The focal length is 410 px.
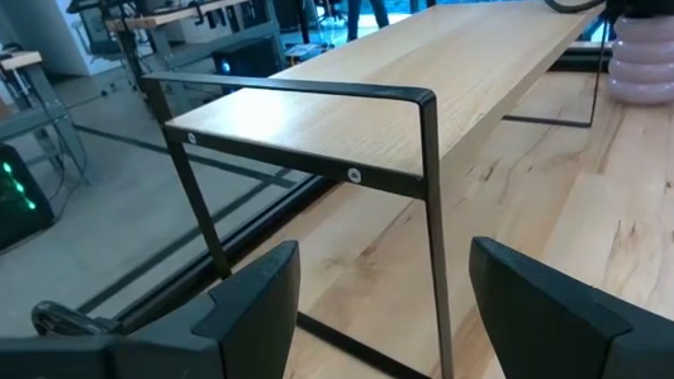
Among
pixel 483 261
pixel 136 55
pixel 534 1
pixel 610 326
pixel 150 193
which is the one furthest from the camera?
pixel 136 55

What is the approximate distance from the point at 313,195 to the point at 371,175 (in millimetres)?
279

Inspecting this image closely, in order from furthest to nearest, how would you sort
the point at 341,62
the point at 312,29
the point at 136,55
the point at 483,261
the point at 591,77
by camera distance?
1. the point at 312,29
2. the point at 136,55
3. the point at 591,77
4. the point at 341,62
5. the point at 483,261

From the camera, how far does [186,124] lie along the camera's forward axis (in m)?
0.264

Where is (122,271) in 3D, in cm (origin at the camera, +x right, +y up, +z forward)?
(-99.7, -38.2, 191.7)

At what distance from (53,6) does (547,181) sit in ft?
17.050

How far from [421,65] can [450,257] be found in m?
0.155

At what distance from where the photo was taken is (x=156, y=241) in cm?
209.8

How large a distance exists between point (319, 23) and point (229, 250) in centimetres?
438.3

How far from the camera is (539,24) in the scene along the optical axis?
0.345 metres

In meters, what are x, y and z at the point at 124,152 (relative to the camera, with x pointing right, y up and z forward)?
(-1.719, 0.299, 3.340)

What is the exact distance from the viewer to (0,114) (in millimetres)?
2657

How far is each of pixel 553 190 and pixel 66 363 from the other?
421 mm

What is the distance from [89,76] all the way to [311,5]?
2.580 meters

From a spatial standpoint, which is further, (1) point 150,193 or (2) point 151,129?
(2) point 151,129

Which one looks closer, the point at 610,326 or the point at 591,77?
the point at 610,326

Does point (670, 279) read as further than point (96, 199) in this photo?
No

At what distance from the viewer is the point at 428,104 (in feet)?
0.493

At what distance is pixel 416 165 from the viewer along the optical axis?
0.570 feet

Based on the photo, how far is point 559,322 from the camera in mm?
68

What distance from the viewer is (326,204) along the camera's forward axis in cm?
43.9

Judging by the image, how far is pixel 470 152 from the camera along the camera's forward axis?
0.199 meters

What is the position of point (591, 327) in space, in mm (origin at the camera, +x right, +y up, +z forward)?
(38, -21, 60)
